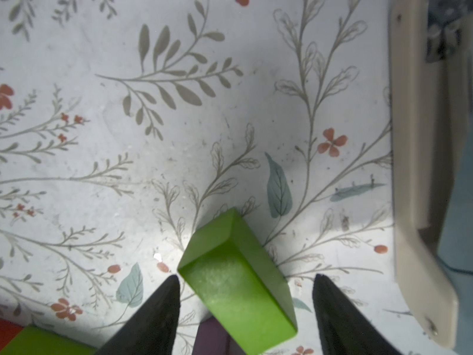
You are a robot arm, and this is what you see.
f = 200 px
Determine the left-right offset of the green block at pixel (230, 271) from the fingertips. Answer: 1.0 cm left
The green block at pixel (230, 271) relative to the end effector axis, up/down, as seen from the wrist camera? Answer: 1.0 cm up
